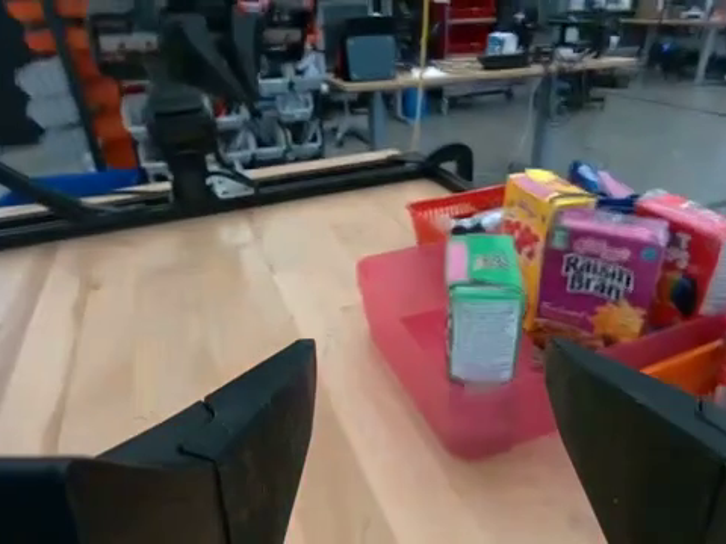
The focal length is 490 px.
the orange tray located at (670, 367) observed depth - 0.297 m
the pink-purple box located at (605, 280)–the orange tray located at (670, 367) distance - 0.068 m
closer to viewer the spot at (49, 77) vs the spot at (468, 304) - the spot at (468, 304)
